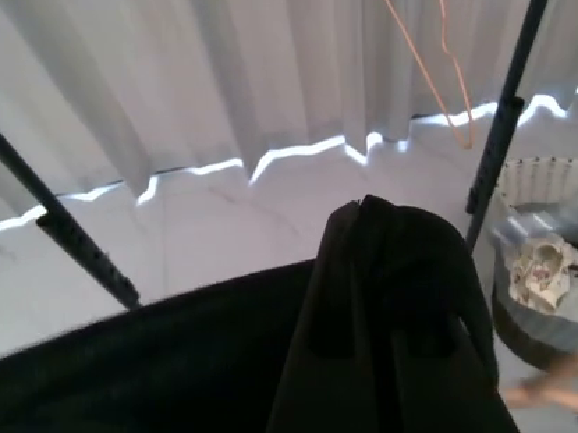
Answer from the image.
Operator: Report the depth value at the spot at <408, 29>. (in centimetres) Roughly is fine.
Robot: 131 centimetres
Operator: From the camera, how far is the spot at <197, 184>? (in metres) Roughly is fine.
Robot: 1.64 metres
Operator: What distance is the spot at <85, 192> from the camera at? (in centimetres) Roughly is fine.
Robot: 167 centimetres
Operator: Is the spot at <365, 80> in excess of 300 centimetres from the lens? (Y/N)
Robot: N
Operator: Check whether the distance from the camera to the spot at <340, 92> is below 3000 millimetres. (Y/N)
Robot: Y
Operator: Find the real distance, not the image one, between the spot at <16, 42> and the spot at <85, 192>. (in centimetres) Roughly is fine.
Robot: 60 centimetres
